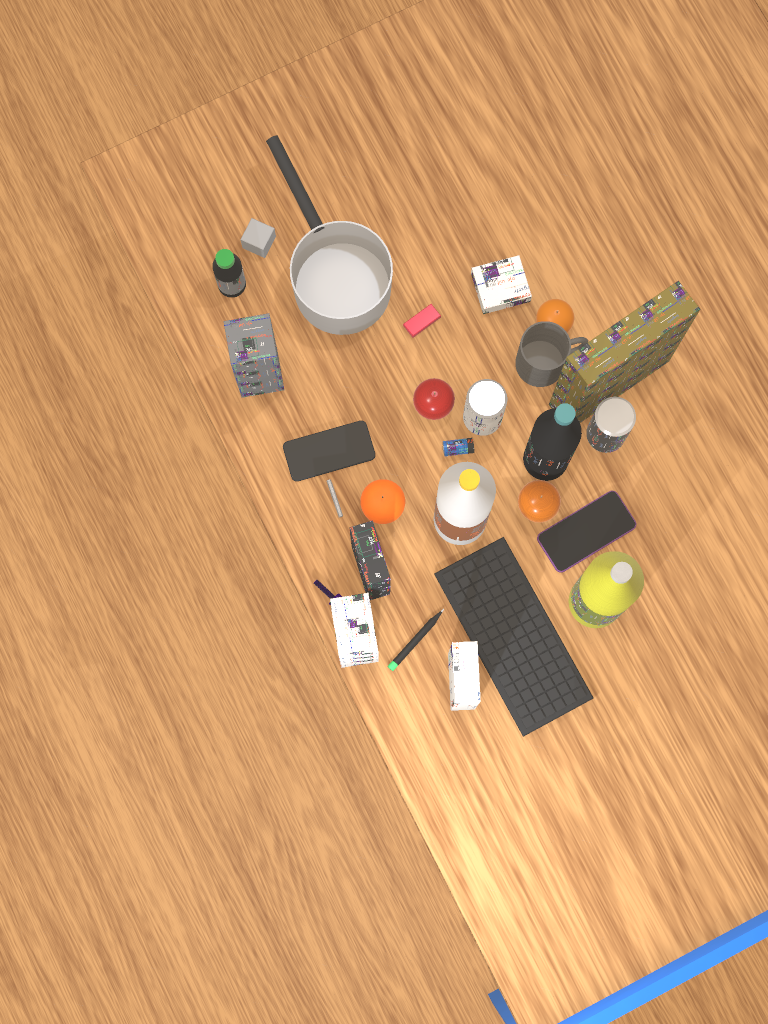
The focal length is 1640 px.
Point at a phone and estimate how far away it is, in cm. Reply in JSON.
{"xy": [329, 450], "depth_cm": 273.2}
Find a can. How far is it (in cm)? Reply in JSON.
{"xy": [611, 424], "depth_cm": 262.4}
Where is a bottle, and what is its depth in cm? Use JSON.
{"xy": [464, 502], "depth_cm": 245.3}
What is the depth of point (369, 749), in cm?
344.8
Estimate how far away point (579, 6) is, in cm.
289.6
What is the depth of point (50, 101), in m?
3.730
